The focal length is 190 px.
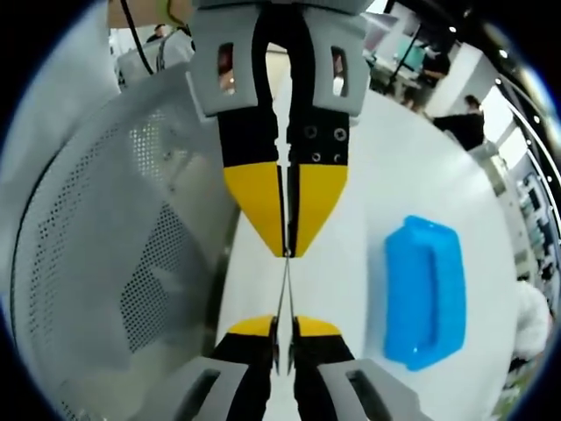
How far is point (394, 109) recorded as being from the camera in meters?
0.45

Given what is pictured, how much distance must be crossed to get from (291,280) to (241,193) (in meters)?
0.13

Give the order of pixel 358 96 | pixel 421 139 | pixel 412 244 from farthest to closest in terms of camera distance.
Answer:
pixel 421 139
pixel 412 244
pixel 358 96

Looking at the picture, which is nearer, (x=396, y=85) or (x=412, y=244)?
(x=412, y=244)

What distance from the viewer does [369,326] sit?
16.8 centimetres

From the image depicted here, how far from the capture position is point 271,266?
0.18m

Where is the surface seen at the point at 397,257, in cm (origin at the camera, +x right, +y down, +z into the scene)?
(13.3, 3.7, 18.3)

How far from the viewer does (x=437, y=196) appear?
28.6 centimetres

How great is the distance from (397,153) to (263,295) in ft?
1.21

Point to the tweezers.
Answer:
[282, 290]

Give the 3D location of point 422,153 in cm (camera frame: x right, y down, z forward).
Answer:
(35.8, -18.6, 34.9)

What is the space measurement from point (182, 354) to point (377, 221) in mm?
288

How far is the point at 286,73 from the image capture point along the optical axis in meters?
0.42

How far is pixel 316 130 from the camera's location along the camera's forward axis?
0.07 meters

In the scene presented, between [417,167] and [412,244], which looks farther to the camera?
[417,167]

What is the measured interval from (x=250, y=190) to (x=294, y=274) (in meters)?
0.13

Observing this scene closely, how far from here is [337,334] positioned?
76 mm

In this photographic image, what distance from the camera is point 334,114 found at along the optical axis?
62 mm
